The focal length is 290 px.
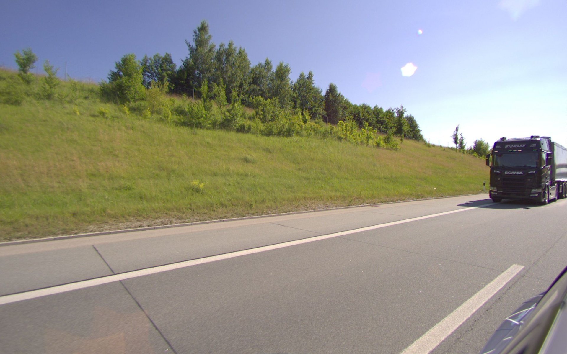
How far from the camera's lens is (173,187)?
38.7ft

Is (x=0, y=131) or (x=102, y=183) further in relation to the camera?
(x=0, y=131)

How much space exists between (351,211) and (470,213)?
460 centimetres

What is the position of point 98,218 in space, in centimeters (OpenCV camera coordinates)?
(-536, 128, 867)

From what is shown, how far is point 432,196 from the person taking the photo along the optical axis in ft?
70.7

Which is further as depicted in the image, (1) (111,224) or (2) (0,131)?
(2) (0,131)

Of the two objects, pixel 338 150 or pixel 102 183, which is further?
pixel 338 150

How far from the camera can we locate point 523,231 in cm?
796

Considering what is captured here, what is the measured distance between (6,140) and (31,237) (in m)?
7.27

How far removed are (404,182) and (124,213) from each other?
2108 cm

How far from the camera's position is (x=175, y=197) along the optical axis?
36.7 ft

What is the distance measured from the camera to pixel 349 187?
18.2 metres

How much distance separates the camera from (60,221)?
26.4ft

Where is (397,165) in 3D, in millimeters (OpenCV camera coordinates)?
(11833, -795, 29594)

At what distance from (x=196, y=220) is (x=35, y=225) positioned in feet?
13.5

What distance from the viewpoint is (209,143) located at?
60.8ft

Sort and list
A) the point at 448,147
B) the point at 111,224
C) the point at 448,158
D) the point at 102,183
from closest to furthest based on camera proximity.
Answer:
the point at 111,224 < the point at 102,183 < the point at 448,158 < the point at 448,147

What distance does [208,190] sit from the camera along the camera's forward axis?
12.3 m

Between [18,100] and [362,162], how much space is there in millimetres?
22292

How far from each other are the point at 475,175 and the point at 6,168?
150 feet

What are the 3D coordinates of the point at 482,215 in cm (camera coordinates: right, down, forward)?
(767, 151, 1106)

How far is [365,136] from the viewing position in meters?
42.4

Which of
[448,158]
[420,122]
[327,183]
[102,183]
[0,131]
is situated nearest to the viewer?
[102,183]
